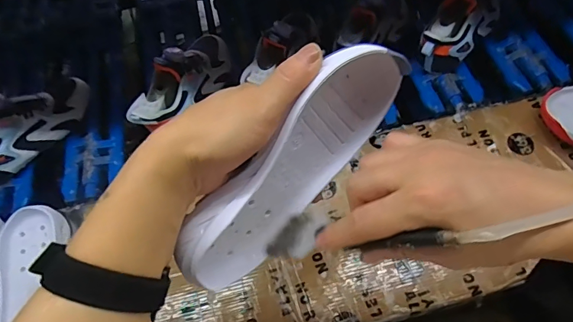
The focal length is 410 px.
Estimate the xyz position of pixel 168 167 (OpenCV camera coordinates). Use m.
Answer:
(-0.073, 0.004, 0.258)

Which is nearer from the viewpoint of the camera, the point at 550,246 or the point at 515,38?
the point at 550,246

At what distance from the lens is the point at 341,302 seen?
0.461 m

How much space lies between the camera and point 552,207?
23.0 cm

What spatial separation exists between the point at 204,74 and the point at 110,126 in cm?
16.8

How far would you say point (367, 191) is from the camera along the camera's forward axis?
268 mm

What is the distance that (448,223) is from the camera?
23.0 cm

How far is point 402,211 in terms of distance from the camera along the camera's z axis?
0.239 metres

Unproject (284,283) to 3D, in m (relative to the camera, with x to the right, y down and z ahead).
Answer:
(-0.003, 0.142, 0.477)

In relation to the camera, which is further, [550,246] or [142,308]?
[142,308]

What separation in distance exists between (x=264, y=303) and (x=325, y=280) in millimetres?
75

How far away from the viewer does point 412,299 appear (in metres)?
0.456

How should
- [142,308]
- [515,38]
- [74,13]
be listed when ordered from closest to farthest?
1. [142,308]
2. [515,38]
3. [74,13]

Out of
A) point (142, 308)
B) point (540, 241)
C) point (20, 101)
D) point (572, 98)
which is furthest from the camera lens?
point (20, 101)

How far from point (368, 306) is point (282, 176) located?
0.717ft

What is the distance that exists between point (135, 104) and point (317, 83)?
344 mm

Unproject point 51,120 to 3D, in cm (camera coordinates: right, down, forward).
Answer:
(-33.8, -5.9, 60.1)

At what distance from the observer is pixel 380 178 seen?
10.38 inches

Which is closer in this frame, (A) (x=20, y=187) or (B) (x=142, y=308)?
(B) (x=142, y=308)

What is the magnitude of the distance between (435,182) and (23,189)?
0.587 meters

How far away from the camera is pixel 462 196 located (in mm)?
229

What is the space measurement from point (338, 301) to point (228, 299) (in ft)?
0.412

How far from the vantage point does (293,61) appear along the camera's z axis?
0.909ft
